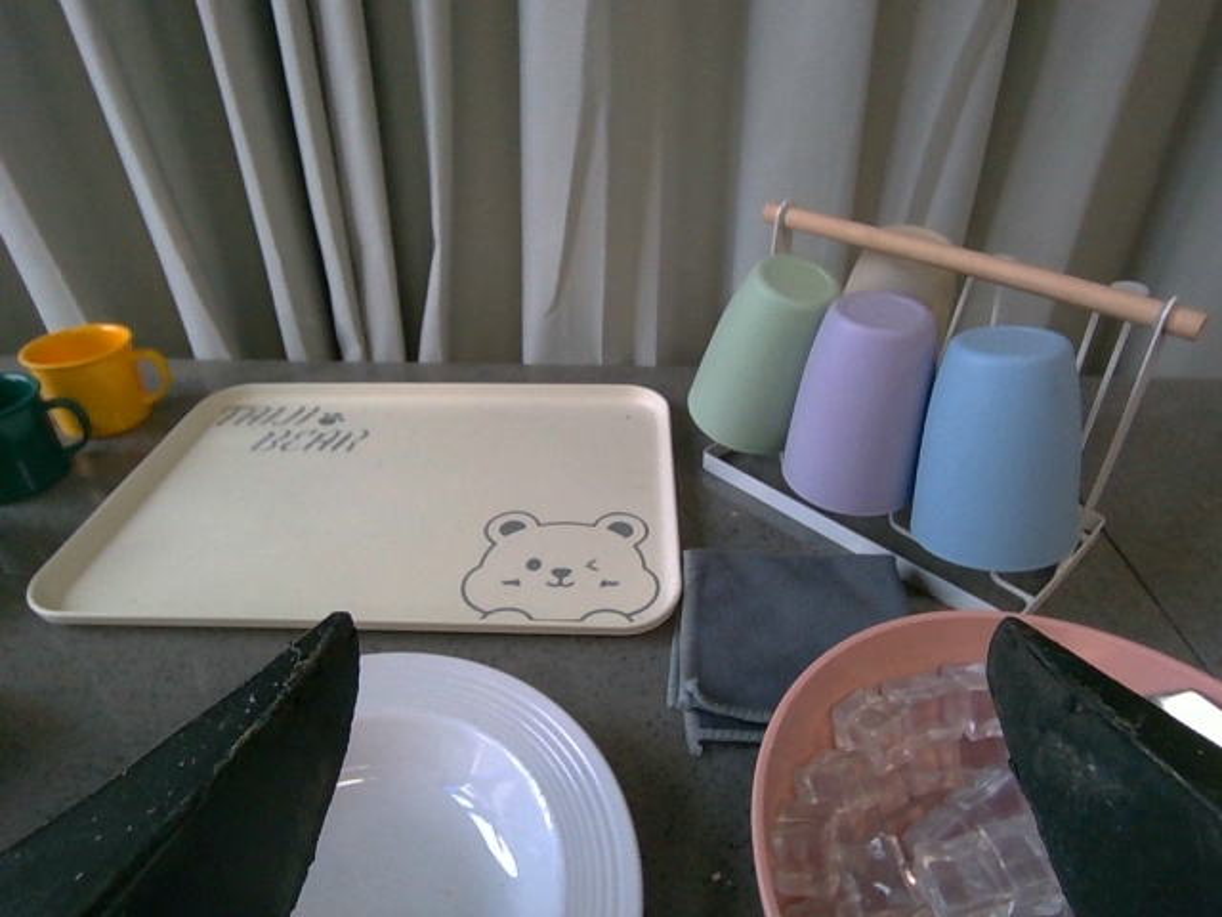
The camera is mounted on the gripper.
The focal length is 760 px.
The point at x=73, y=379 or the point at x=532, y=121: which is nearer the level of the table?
The point at x=73, y=379.
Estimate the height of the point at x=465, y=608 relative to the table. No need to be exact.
0 centimeters.
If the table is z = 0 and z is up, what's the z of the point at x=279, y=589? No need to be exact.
0 centimeters.
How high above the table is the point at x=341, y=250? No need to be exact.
11 centimeters.
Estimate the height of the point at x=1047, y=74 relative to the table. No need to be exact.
24 centimeters.
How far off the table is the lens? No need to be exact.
30 centimeters.
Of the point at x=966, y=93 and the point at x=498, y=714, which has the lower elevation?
The point at x=498, y=714.
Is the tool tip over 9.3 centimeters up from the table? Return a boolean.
True.
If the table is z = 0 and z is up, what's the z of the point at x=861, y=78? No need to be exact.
24 centimeters.
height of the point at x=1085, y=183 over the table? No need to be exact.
17 centimeters.
